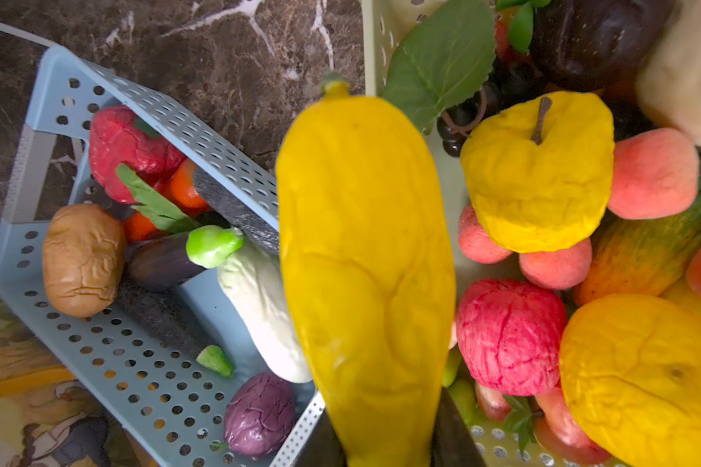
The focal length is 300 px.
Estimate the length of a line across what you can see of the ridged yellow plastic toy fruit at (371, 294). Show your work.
True span ≈ 3.7 cm
Edges: (288, 304), (454, 285)
Apparent span = √((454 - 288)² + (304 - 285)²) = 167 px
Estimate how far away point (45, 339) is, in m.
0.248
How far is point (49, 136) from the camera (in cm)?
23.3
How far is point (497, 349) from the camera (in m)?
0.173
